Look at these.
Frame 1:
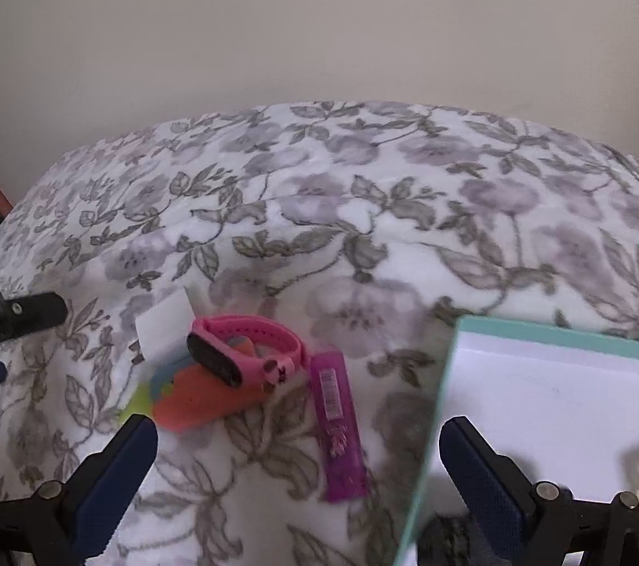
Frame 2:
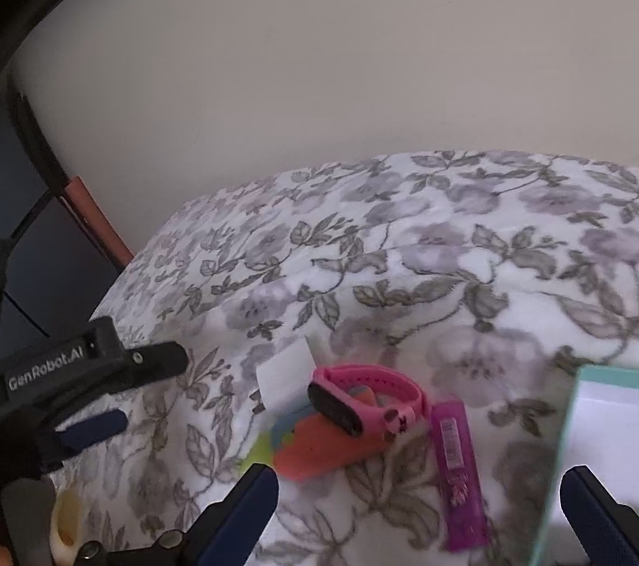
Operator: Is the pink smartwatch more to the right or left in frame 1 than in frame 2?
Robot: Left
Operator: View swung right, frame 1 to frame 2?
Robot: No
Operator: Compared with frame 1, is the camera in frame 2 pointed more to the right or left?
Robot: Left
